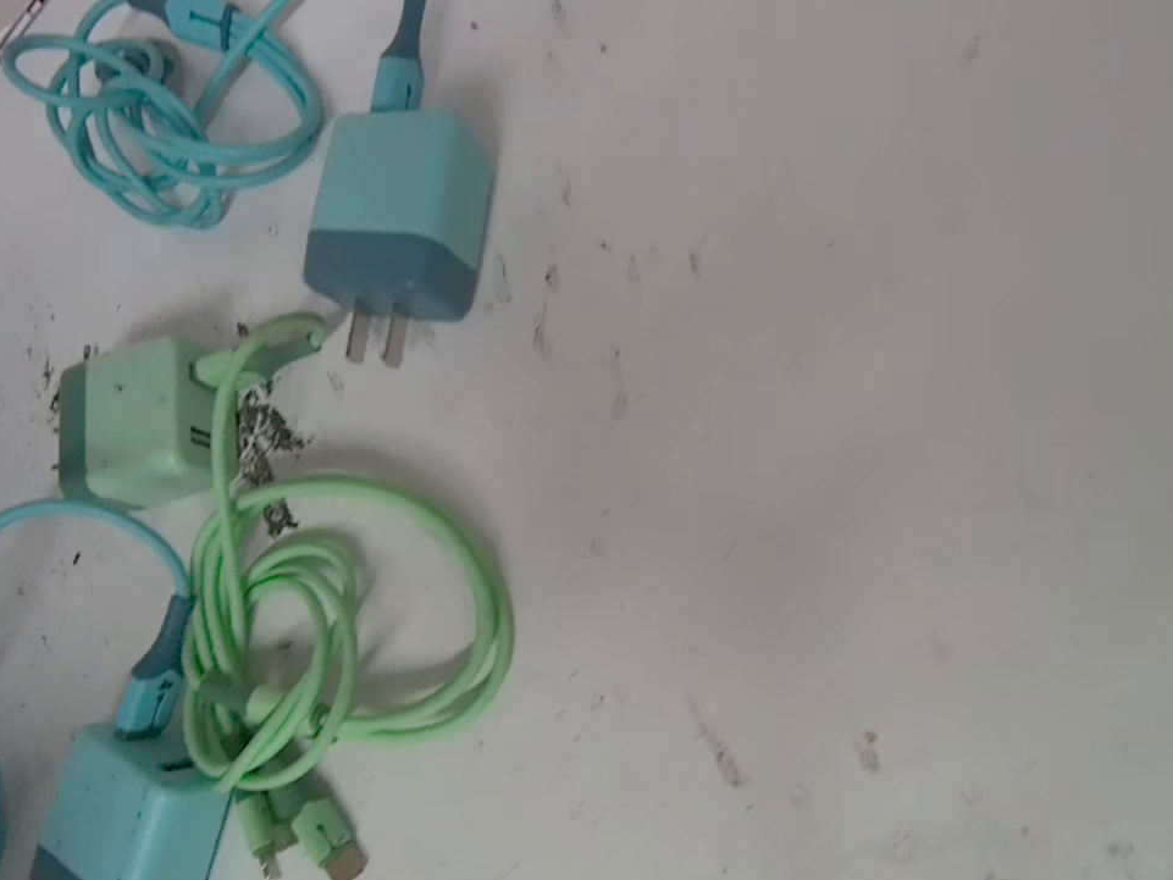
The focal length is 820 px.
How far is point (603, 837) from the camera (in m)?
0.196
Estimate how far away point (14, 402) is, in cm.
29.6
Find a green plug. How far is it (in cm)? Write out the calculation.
Position in the image: (139, 419)
Opposite edges: (133, 343), (137, 508)
Size in pixels = √((137 - 133)² + (508 - 343)²) = 165 px
Real size ≈ 4.6 cm
Distance from the camera = focal length × real size / size in pixels = 820 × 4.6 / 165 = 22.9 cm
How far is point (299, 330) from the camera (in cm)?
24.1
